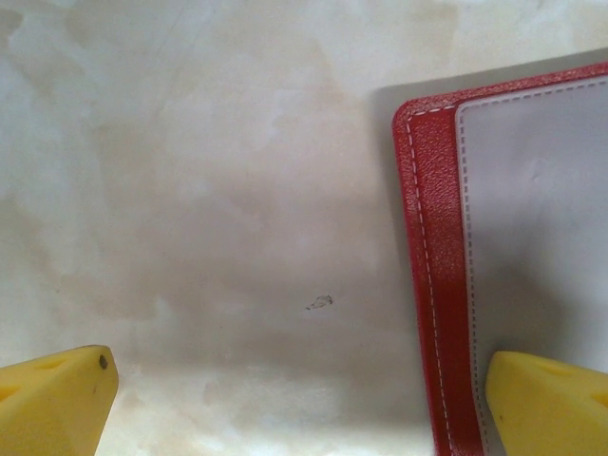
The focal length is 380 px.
Operator: As seen by the hand camera, should the hand move up or down to line up on the wallet?
Robot: Up.
Operator: Which side of the fingers is the wallet on, and how far over? Give it in centimeters.
Robot: 4.6 centimetres right.
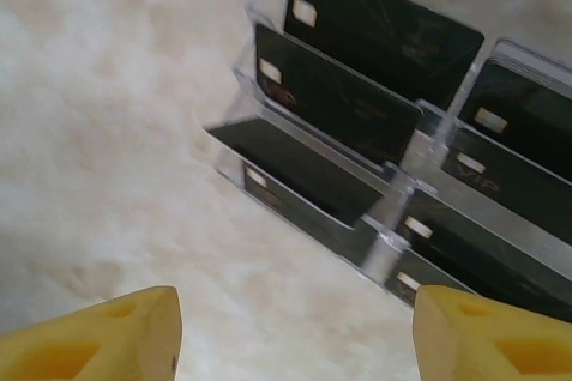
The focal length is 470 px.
Operator: As seen by the hand camera, should the hand move up or down to line up on the black card at (393, 41)?
Robot: Up.
Operator: Which side of the fingers is the black card at (393, 41) on, and how far over? Give it in centimeters.
Robot: 4.0 centimetres right.
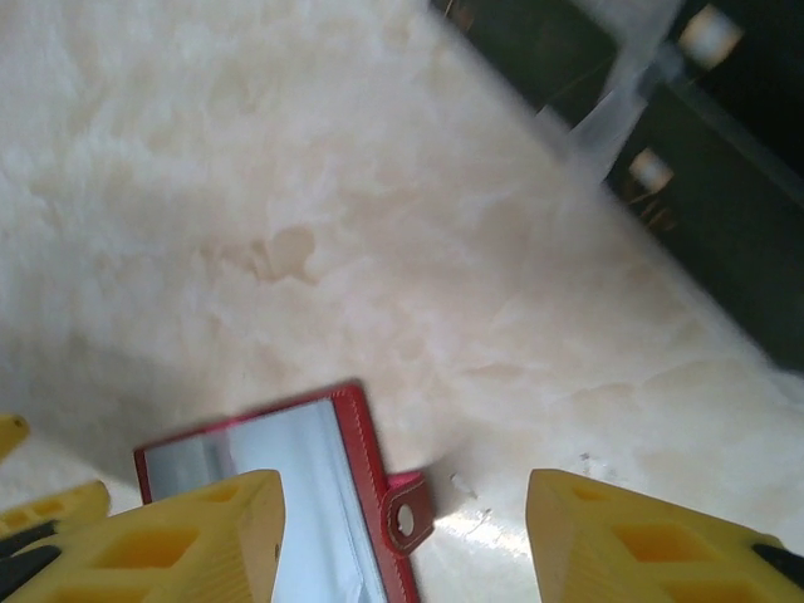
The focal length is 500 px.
Operator: As seen by the hand camera, should the hand move up or down to line up on the red card holder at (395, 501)?
Robot: Down.
Operator: Which side of the fingers is the red card holder on, and how far over? Give it in centimeters.
Robot: 0.3 centimetres left.
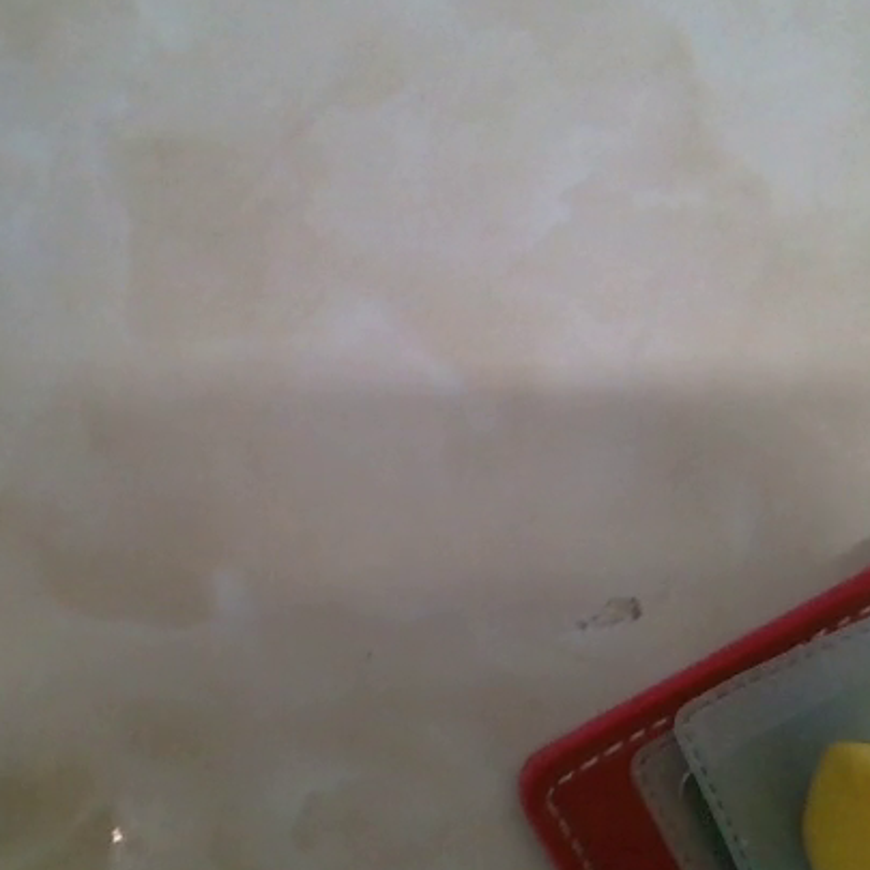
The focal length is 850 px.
Operator: Which side of the fingers is the wallet on, and how far over? Give it in centimeters.
Robot: 3.2 centimetres right.
